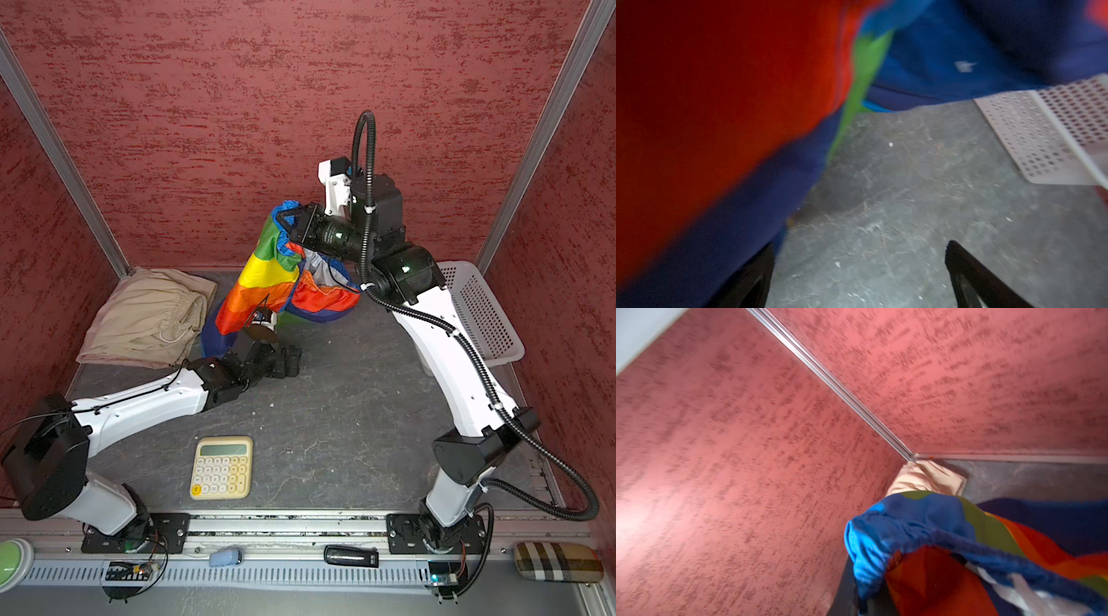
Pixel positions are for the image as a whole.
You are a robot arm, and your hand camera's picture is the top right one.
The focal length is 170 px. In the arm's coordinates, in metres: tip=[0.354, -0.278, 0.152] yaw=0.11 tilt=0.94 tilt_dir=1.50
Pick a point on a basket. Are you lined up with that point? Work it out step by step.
Basket: pixel (1030, 133)
Going straight down, the gripper lands at: (831, 247)
Gap right in the image: about 0.340 m
Gap up in the image: about 0.168 m
Image right, in the arm's axes = (cos(yaw), sin(yaw)) = (cos(0.11), sin(0.11)) = (0.994, 0.110)
Image up, in the arm's axes = (-sin(yaw), cos(yaw)) = (-0.110, 0.994)
Move = gap right * image right + gap up * image up = 0.340 * (0.994, 0.110) + 0.168 * (-0.110, 0.994) = (0.319, 0.204) m
Target = tip + move = (0.354, -0.278) + (0.319, 0.204) = (0.673, -0.074) m
Distance to move = sqrt(0.319^2 + 0.204^2) = 0.379 m
Lined up (within 0.02 m)? 0.379 >= 0.02, so no
